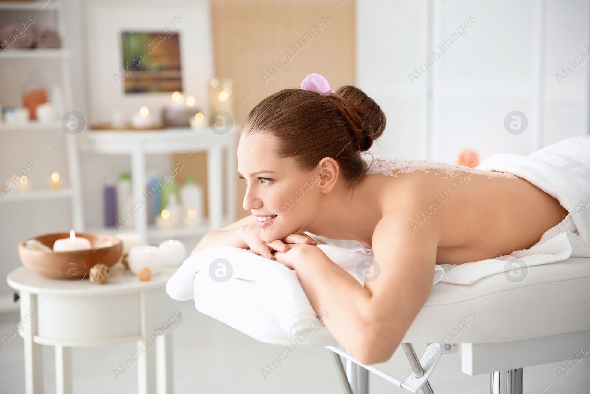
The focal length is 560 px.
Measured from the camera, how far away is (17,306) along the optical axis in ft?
8.89

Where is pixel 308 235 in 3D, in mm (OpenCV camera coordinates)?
(30, 85, 1241)

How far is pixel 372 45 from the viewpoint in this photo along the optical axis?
3498 mm

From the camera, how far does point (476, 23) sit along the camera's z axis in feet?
9.61

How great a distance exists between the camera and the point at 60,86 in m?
2.72

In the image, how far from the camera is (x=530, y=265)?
3.20 feet

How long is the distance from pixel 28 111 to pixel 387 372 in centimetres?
197

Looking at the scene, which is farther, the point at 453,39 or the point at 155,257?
the point at 453,39

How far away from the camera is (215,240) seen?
50.3 inches

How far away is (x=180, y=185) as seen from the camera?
10.6 feet

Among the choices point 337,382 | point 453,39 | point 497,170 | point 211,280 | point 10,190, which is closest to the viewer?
point 211,280

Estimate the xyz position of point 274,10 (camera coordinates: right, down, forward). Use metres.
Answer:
(-0.12, -1.11, 3.34)

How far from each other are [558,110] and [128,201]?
2134 mm

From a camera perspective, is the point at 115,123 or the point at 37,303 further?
the point at 115,123

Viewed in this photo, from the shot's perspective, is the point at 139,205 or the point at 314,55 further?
the point at 314,55

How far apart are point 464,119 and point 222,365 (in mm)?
1885

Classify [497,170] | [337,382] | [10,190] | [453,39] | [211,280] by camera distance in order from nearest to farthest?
1. [211,280]
2. [497,170]
3. [337,382]
4. [10,190]
5. [453,39]

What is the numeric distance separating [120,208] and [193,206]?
1.24ft

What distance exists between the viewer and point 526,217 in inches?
46.4

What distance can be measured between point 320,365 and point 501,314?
1.33 meters

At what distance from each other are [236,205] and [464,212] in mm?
2515

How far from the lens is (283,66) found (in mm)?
3400

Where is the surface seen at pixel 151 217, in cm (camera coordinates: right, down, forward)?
(-79, 11, 307)
